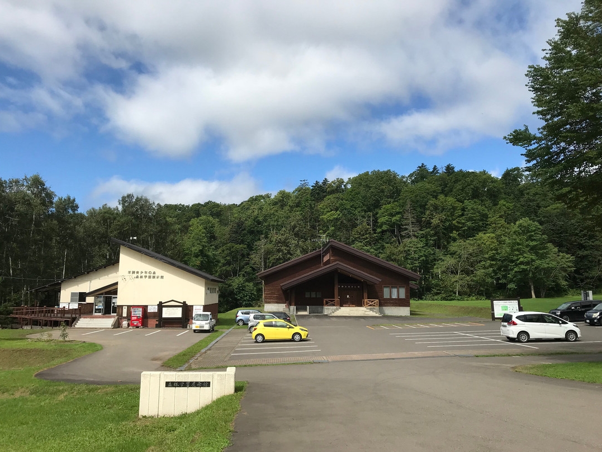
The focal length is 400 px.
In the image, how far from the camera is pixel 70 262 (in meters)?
52.8

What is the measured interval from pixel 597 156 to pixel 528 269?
50.5 metres

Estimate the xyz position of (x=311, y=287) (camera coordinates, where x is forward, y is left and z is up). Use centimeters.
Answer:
(4763, -128, -744)

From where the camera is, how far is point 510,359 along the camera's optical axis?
1688 centimetres

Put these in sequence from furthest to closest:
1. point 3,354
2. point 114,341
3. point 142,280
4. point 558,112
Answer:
point 142,280 > point 114,341 > point 3,354 > point 558,112

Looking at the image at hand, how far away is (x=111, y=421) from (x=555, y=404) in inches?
409

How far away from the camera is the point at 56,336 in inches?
1101

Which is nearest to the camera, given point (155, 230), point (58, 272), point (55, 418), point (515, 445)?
point (515, 445)

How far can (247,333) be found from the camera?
29918 millimetres

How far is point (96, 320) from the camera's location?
35455mm

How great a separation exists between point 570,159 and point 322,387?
1251 centimetres

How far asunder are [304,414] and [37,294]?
4695 cm

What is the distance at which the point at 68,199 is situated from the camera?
192ft

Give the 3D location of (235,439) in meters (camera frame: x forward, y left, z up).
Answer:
(7.03, 1.16, -3.80)

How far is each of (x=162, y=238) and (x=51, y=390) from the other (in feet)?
176

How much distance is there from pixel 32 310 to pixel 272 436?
3785 cm

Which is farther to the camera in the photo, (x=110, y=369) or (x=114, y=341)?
(x=114, y=341)

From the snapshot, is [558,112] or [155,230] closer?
[558,112]

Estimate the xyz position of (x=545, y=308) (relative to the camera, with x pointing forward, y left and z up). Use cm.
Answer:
(4008, -2479, -835)

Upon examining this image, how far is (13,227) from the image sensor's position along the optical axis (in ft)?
143

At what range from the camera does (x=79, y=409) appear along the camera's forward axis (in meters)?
10.5

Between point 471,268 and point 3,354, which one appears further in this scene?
point 471,268

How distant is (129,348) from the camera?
22368mm
